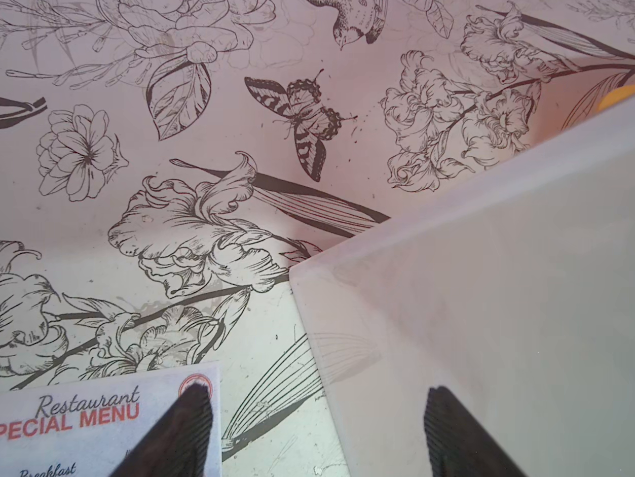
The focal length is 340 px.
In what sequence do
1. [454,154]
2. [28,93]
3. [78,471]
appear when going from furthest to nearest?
1. [454,154]
2. [28,93]
3. [78,471]

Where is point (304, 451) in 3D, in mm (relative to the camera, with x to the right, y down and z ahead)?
(-8, 129, 233)

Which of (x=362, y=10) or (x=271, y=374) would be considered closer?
(x=271, y=374)

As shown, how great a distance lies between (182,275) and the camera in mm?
233

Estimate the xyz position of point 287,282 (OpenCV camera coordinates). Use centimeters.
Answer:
(-2.2, 2.9, 25.0)

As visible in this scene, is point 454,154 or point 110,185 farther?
point 454,154

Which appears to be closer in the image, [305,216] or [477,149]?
[305,216]

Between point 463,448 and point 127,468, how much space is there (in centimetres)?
6.8

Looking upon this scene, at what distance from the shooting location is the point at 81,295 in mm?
218

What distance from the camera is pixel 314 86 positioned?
0.28m

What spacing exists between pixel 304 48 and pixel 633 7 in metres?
0.42

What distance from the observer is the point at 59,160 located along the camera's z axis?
0.747 feet

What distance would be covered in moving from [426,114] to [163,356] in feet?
0.90

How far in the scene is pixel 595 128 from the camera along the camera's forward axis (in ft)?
0.28

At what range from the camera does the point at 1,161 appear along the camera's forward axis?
0.722 ft

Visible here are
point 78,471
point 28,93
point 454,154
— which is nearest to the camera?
point 78,471

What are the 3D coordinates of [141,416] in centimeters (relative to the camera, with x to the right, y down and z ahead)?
(-10.6, 9.9, 21.5)

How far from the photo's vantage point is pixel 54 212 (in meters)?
0.22

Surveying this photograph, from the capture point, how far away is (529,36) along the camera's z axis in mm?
345

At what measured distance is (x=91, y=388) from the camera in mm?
212

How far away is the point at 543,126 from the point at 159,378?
0.39 m

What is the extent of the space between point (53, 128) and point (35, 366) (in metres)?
0.14

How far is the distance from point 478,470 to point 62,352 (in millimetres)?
235
